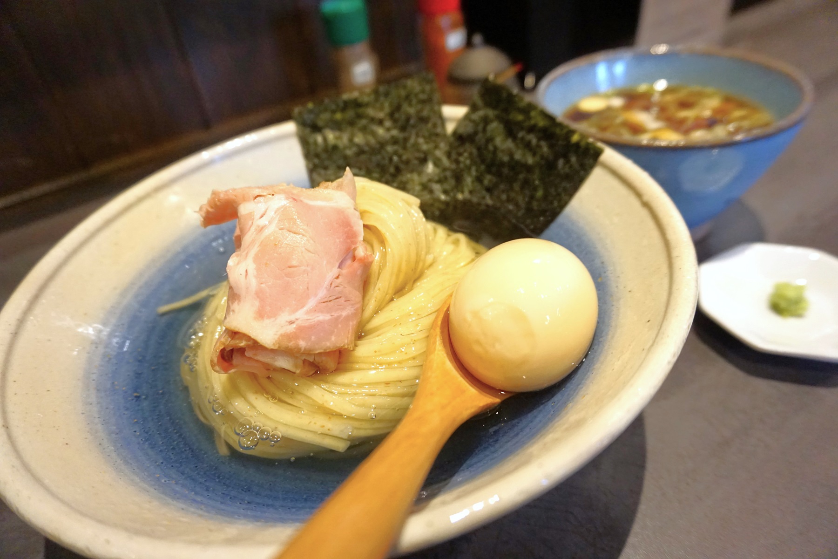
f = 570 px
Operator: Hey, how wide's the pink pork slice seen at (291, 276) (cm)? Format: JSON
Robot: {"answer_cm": 6.3}
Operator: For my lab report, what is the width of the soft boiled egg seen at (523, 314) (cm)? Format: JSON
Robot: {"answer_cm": 4.6}
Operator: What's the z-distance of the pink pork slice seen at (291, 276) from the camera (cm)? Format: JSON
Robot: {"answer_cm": 19.2}
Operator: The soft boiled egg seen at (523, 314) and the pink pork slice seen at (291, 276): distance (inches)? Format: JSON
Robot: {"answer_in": 3.1}
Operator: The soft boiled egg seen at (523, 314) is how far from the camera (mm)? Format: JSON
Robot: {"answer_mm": 176}
